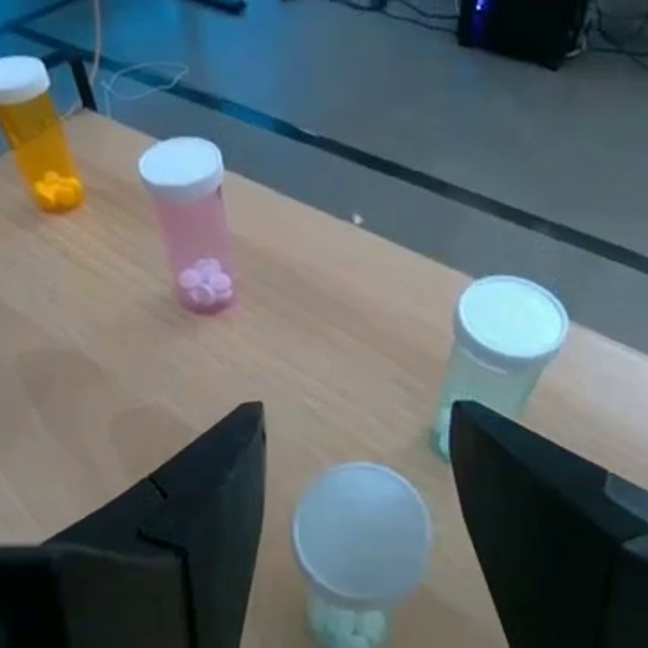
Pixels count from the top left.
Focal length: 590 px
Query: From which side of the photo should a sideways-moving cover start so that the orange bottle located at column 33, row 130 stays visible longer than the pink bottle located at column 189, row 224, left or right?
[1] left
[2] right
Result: 2
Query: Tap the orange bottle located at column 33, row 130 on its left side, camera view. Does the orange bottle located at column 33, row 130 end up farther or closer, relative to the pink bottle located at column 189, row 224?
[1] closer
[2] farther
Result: 1
